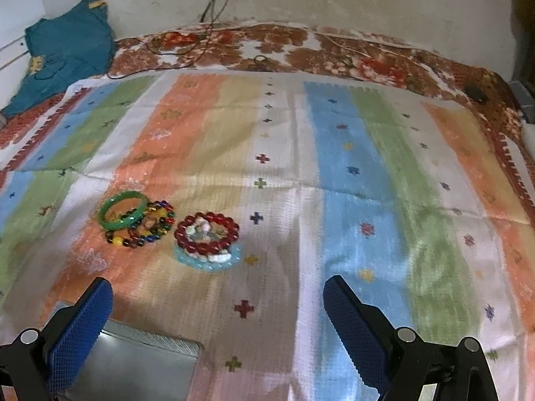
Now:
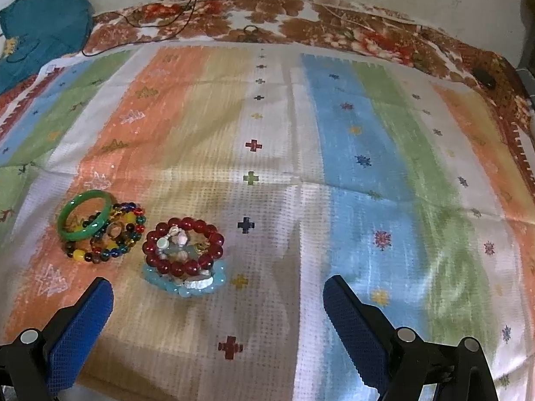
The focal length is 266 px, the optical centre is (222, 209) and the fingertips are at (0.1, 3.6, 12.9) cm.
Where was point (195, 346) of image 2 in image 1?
[215, 308]
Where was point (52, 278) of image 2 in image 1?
[92, 259]
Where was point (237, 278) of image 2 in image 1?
[249, 257]
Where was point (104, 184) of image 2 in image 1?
[138, 187]
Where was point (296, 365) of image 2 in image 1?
[297, 321]
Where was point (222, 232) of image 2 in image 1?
[238, 223]
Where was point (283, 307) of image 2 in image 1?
[286, 278]
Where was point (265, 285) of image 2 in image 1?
[271, 261]
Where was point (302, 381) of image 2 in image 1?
[301, 334]
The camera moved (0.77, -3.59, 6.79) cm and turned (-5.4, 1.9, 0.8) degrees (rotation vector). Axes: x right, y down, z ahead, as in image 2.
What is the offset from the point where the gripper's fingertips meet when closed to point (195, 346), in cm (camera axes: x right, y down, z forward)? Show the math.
Same point in image 1: (215, 308)
Lens distortion: too large to triangulate
Depth by eye ≈ 19.5 cm
Right of the camera ≈ -2.2 cm
Down from the camera ≈ 11.1 cm
Offset = (right, down, depth) - fingertips = (-2.2, 11.1, 19.5) - (0.1, 3.6, 12.9) = (-2.3, 7.5, 6.6) cm
Would closing now pinch that exact spot? no
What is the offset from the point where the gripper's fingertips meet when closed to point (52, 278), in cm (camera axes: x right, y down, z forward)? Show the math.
Same point in image 1: (92, 259)
Lens distortion: too large to triangulate
Depth by eye ≈ 23.1 cm
Right of the camera ≈ -17.9 cm
Down from the camera ≈ 7.2 cm
Offset = (right, down, depth) - fingertips = (-17.9, 7.2, 23.1) - (0.1, 3.6, 12.9) = (-18.0, 3.6, 10.2) cm
Would closing now pinch that exact spot? no
